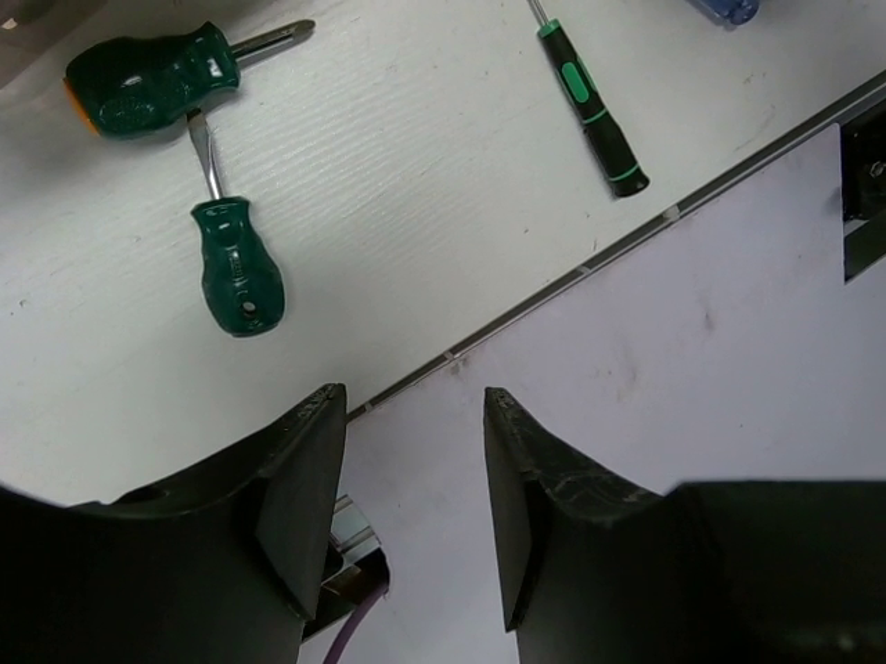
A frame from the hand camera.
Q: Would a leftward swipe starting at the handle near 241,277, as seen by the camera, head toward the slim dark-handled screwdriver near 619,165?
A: no
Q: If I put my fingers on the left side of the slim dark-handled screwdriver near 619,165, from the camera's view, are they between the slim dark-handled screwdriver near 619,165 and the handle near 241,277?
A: yes
